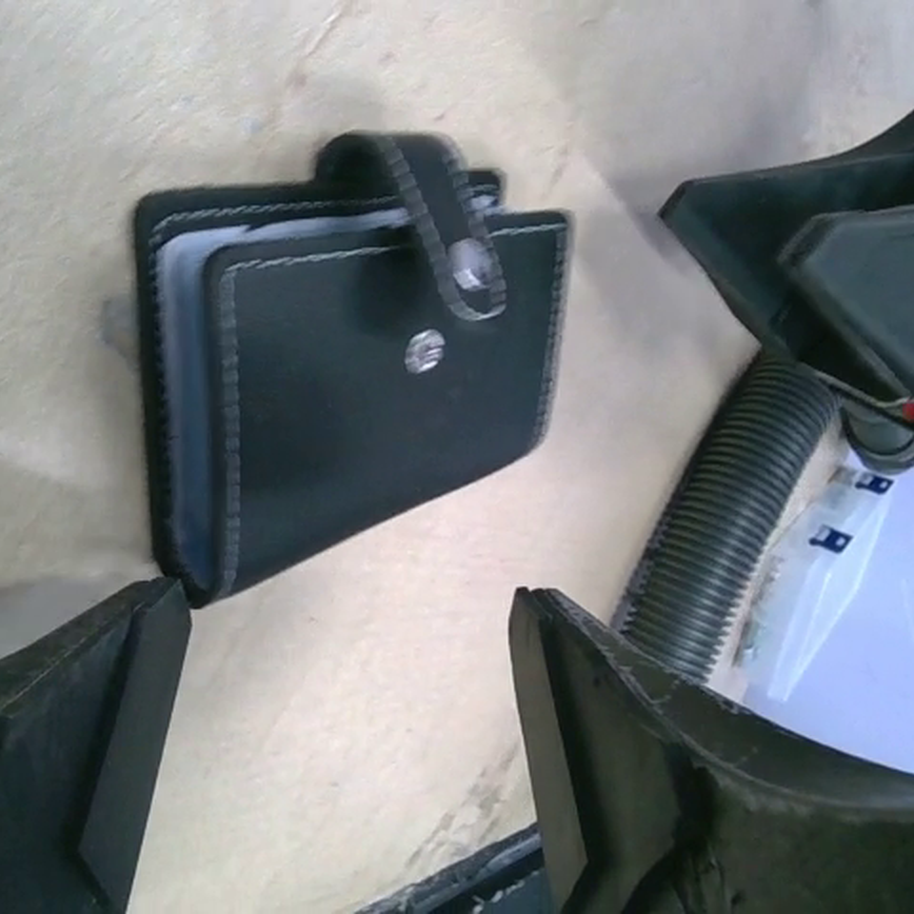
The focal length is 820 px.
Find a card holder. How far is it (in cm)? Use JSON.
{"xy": [351, 294], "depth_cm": 15.2}
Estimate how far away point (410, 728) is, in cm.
28.1
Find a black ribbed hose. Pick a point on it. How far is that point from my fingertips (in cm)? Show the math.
Where the fingertips would meet: at (346, 596), depth ≈ 14.8 cm
Black ribbed hose: at (772, 419), depth ≈ 39.5 cm
Forward = object depth − fingertip depth = 39.5 − 14.8 = 24.7 cm
Right of the fingertips ≈ 19.3 cm
Down from the fingertips ≈ -4.4 cm
Total distance = √(forward² + right² + down²) = √(24.7² + 19.3² + (-4.4)²) = 31.7 cm
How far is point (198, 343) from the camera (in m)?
0.139
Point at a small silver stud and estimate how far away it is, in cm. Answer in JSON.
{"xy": [425, 353], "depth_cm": 17.3}
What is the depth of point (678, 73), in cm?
26.0
